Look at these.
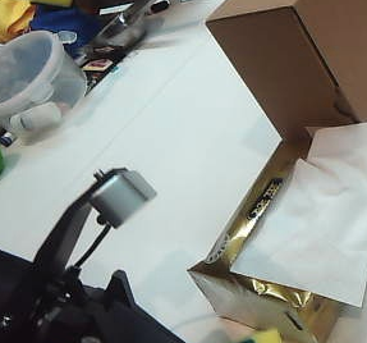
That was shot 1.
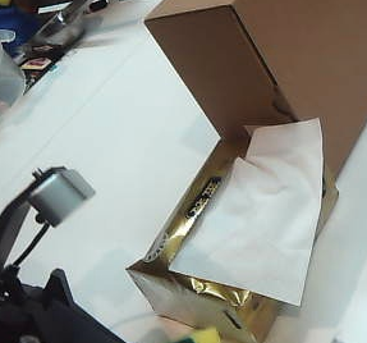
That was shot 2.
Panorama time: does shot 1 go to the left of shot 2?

yes

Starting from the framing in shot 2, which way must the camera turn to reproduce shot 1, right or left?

left

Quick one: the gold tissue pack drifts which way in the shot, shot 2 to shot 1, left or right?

right

